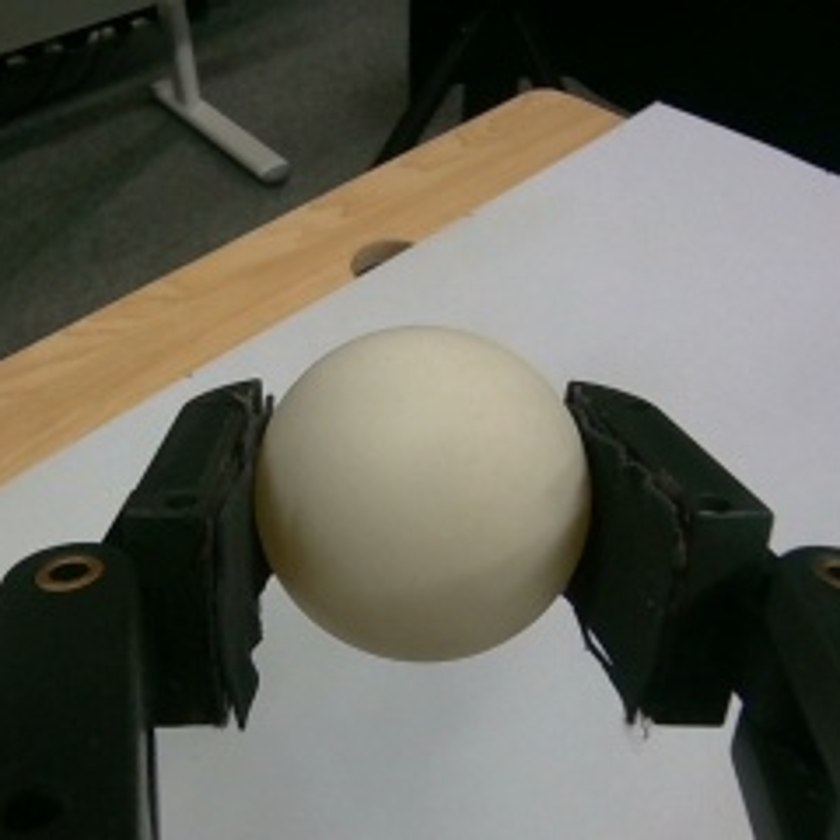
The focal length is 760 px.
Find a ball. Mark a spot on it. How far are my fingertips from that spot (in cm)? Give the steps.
Where the fingertips would meet: pixel (412, 464), depth: about 11.2 cm
Ball: pixel (421, 474), depth: about 8.4 cm
Forward = object depth - fingertip depth = 8.4 - 11.2 = -2.8 cm
Right of the fingertips: about -0.2 cm
Down from the fingertips: about -0.1 cm
Straight-line distance = sqrt(forward^2 + right^2 + down^2) = sqrt((-2.8)^2 + (-0.2)^2 + (-0.1)^2) = 2.8 cm
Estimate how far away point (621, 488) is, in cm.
8.5
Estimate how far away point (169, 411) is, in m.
0.360
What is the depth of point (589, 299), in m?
0.405
